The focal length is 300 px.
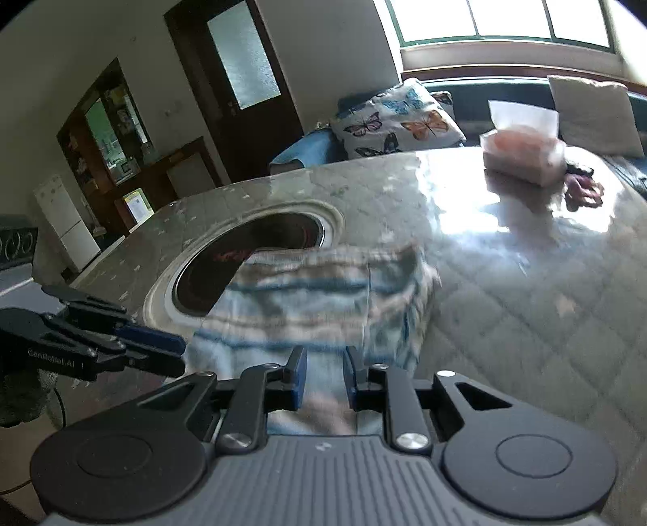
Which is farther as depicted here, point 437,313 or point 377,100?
point 377,100

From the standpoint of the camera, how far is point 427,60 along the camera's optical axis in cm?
180.5

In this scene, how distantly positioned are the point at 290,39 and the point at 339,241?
202.8cm

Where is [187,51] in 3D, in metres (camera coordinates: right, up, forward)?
(-1.175, 1.965, 1.833)

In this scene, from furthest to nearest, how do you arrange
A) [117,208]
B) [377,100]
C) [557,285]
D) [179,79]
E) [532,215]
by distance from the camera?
1. [117,208]
2. [179,79]
3. [377,100]
4. [532,215]
5. [557,285]

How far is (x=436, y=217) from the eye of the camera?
34.3 centimetres

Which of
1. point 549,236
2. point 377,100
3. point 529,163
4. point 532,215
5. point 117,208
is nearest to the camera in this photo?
point 549,236

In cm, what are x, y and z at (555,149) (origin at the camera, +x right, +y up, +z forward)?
(33.0, 18.5, 30.1)

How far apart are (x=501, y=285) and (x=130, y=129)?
12.630ft

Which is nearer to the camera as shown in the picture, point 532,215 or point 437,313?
point 437,313

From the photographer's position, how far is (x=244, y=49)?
194.9 centimetres

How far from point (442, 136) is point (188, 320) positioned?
1449 millimetres

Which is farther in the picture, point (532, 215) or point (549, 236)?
point (532, 215)

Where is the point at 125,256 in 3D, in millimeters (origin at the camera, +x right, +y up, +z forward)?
(-498, 59, 637)

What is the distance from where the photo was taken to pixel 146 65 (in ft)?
6.269

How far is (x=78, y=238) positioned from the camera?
310.5 centimetres

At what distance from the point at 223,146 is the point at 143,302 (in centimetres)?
243.3

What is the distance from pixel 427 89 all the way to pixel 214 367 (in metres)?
1.856

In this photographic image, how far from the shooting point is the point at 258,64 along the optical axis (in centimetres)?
203.3

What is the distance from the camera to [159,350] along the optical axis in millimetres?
182

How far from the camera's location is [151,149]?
2406mm

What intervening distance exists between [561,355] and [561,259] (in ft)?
0.377

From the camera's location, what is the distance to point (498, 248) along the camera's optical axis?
26.7cm
